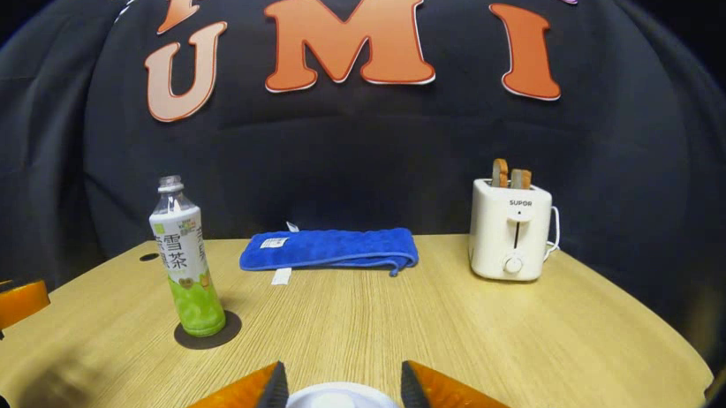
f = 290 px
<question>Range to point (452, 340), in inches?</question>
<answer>11.4 inches</answer>
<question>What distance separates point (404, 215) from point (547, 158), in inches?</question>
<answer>17.2 inches</answer>
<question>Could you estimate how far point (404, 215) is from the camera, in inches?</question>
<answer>27.3 inches</answer>
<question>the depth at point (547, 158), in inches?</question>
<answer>24.8 inches</answer>
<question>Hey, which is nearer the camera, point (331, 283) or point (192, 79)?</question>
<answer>Point (331, 283)</answer>
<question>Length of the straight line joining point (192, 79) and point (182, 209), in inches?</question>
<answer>24.0 inches</answer>
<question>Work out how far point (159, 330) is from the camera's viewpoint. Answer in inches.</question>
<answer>11.1 inches</answer>
